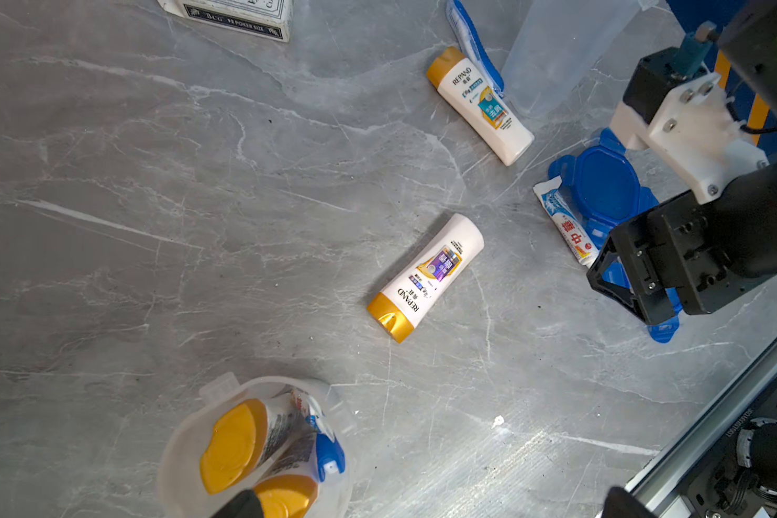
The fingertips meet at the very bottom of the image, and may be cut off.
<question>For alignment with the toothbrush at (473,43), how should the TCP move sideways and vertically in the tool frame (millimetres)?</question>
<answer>41 mm to the right, 153 mm up</answer>
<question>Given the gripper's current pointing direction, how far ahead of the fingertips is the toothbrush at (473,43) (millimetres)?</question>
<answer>376 mm</answer>
